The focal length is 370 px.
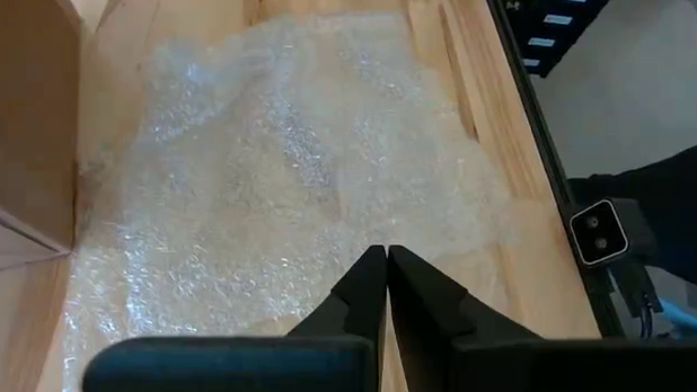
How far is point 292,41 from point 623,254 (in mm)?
363

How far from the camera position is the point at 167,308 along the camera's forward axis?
251mm

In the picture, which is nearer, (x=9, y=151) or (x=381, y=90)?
(x=9, y=151)

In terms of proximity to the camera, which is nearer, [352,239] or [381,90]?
[352,239]

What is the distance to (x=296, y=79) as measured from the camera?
0.368m

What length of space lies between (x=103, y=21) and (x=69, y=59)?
0.072 metres

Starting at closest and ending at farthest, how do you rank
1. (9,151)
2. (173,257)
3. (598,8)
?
1. (9,151)
2. (173,257)
3. (598,8)

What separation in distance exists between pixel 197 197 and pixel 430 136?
0.719ft

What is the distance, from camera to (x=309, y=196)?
308mm

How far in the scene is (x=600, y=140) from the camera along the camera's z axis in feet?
4.483

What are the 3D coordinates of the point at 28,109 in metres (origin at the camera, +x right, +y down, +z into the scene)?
(-0.210, -0.057, 0.241)

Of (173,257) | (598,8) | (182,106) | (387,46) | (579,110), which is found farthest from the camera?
(579,110)

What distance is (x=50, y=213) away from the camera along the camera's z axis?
0.791 feet

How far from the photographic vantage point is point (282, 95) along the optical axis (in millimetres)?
356

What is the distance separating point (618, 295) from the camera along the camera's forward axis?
11.40 inches

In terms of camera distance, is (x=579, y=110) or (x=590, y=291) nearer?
(x=590, y=291)

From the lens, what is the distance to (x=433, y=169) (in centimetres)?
34.0

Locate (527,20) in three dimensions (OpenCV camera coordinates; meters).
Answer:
(0.290, -0.285, 0.585)

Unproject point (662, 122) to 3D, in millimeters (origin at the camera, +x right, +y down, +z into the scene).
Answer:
(1286, -302, 1461)

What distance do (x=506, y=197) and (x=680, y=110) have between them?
1.757m

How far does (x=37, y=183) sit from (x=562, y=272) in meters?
0.396

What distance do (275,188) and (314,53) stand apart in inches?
6.66

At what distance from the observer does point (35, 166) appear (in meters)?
0.236
